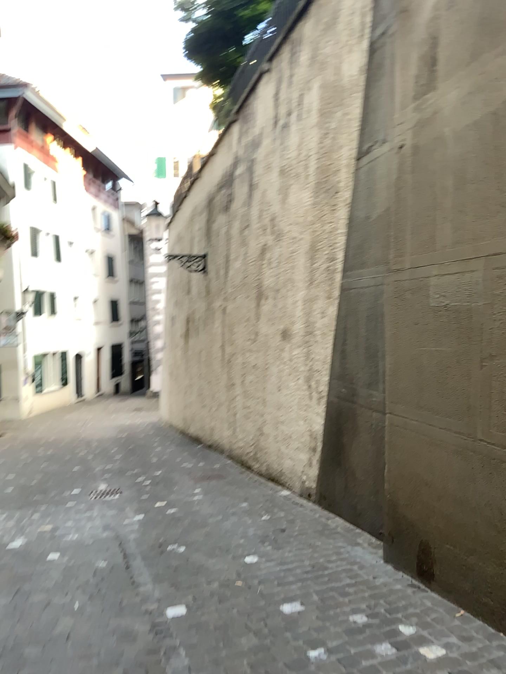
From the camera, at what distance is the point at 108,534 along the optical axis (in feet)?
15.7

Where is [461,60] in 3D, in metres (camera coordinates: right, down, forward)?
(1.04, -1.34, 2.79)

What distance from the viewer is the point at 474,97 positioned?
8.84 ft

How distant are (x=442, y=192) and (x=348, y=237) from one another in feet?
4.86

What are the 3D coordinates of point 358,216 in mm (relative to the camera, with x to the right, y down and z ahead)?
(789, -844, 4152)

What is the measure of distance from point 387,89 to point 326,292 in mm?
1787

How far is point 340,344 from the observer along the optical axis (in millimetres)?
4539

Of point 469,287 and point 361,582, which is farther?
point 361,582

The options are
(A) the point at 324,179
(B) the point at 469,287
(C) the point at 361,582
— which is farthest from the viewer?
(A) the point at 324,179

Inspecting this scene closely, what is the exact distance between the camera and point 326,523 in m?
4.59

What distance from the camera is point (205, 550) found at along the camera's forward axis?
419 cm

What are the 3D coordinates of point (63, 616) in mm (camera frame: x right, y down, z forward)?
(-1071, 1628, 3180)

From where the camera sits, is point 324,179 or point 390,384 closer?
point 390,384

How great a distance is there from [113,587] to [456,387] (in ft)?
8.16

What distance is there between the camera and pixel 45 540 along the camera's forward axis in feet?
15.5

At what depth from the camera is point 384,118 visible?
11.9ft

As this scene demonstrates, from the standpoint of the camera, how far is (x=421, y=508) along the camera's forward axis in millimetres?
3158

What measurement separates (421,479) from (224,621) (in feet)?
4.35

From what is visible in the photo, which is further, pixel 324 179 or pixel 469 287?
pixel 324 179

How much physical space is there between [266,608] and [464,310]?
6.33 feet

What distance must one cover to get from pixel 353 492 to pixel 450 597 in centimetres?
143

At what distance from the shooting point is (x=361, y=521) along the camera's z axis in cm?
416

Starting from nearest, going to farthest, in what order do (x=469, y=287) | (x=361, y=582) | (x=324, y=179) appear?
1. (x=469, y=287)
2. (x=361, y=582)
3. (x=324, y=179)
